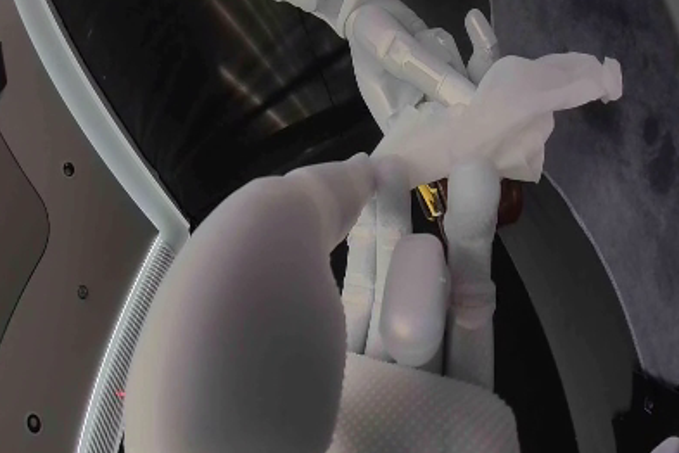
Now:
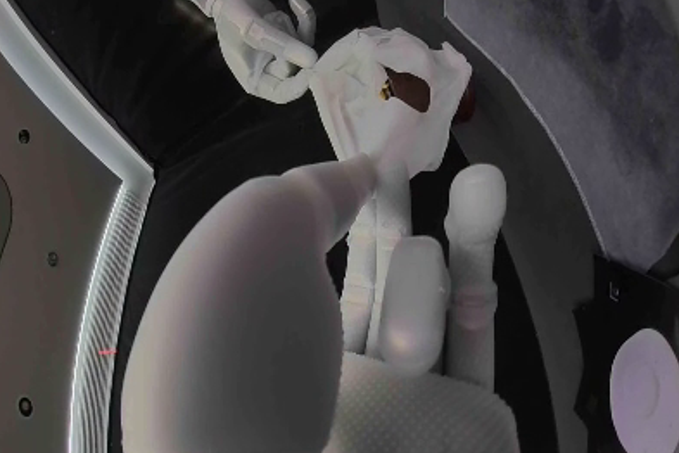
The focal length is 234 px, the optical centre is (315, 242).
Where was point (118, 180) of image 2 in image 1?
[155, 230]
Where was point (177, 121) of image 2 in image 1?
[217, 184]
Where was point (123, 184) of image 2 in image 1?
[159, 235]
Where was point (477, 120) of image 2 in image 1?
[524, 225]
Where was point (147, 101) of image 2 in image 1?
[190, 160]
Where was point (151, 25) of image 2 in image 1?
[199, 89]
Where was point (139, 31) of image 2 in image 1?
[187, 93]
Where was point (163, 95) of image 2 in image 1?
[206, 158]
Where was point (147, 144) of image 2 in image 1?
[187, 200]
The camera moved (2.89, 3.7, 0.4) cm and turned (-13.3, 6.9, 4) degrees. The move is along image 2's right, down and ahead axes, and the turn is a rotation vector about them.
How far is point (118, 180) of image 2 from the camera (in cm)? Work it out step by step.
Match in image 1: (155, 230)
Lens distortion: too large to triangulate
Depth by eye ≈ 113.1 cm
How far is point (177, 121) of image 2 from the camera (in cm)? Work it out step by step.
Match in image 1: (217, 184)
Lens distortion: too large to triangulate
Depth by eye ≈ 116.4 cm
